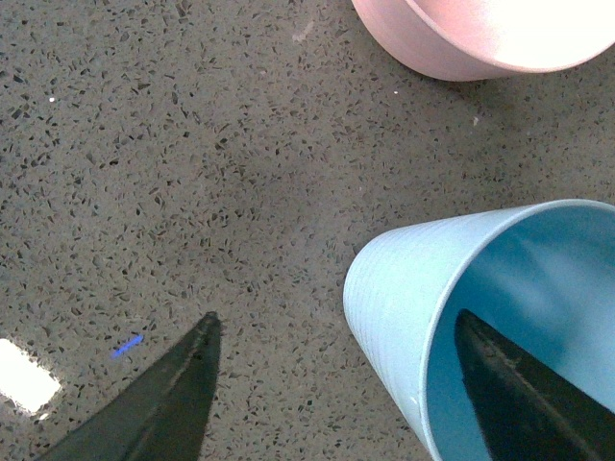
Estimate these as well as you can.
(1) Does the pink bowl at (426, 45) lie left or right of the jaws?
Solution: I'm going with right.
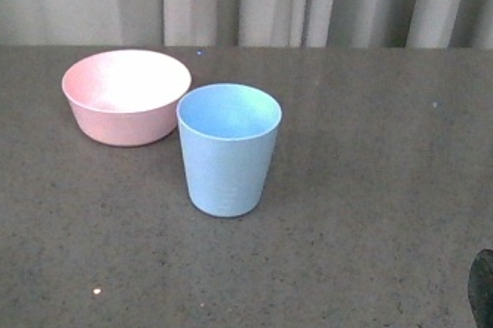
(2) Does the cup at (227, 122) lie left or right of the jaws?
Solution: I'm going with right.
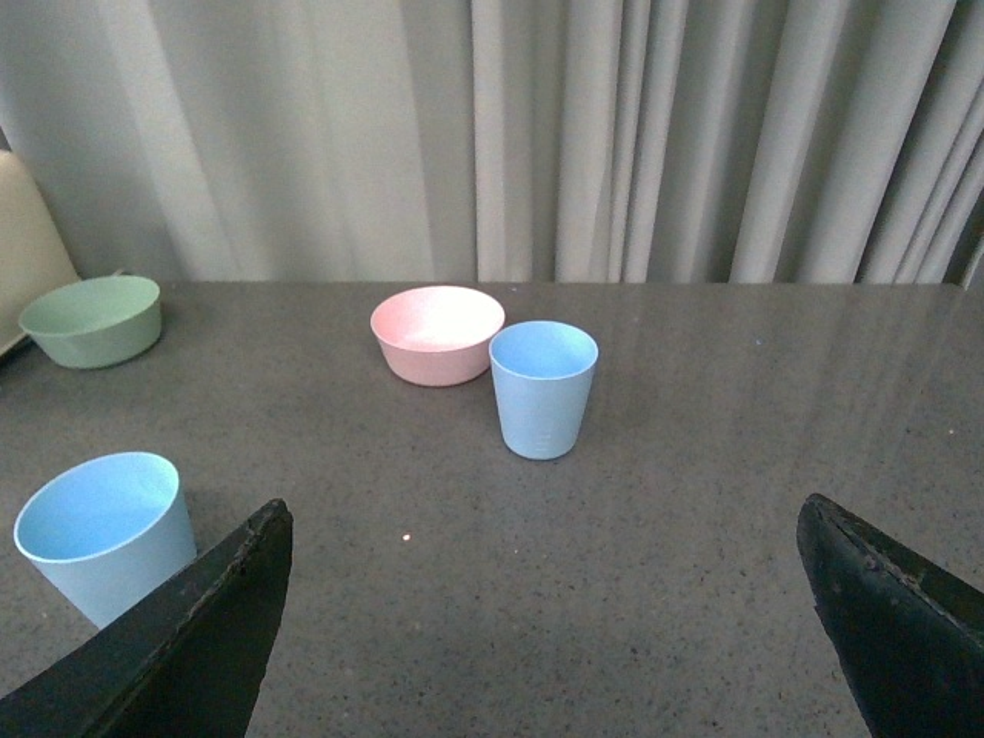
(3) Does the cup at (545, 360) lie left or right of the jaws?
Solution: I'm going with right.
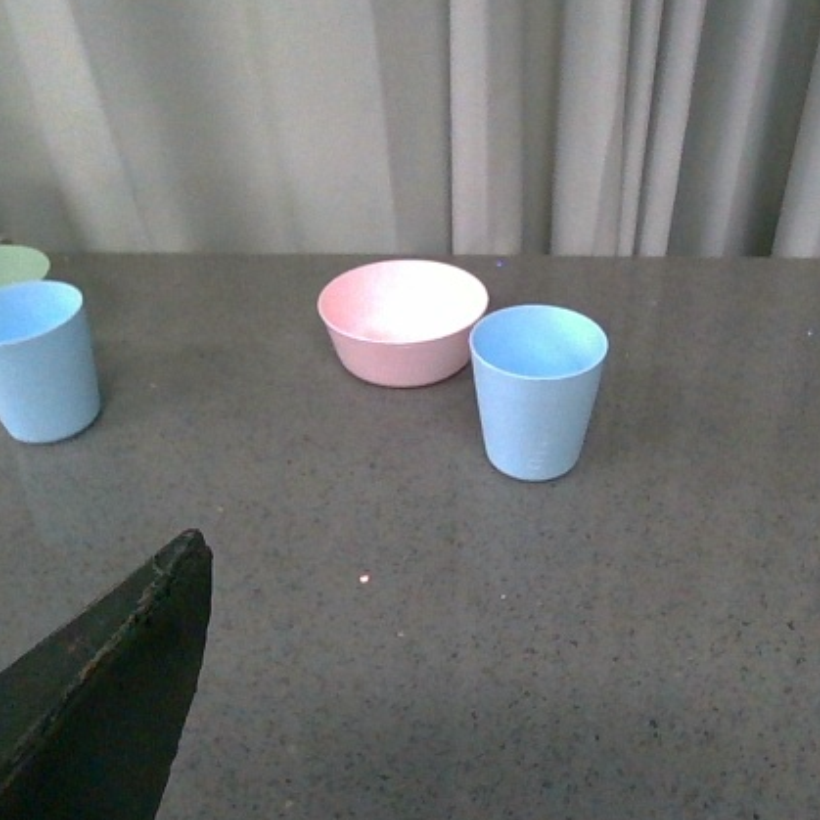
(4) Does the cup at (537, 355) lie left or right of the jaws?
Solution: I'm going with right.
